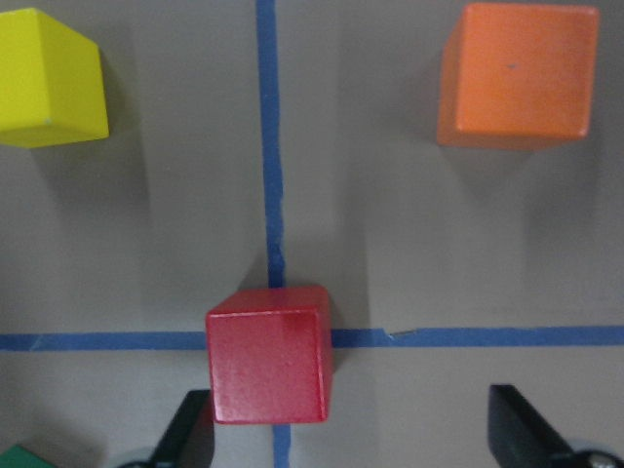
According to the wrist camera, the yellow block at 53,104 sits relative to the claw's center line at 109 mm up.
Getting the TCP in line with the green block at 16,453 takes 179 mm to the left and 75 mm down.
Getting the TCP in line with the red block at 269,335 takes 30 mm to the left and 12 mm up.
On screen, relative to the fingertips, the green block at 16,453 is lower.
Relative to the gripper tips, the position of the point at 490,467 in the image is lower.
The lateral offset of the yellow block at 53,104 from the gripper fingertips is 124 mm to the left.
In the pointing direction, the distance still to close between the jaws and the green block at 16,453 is 83 mm.
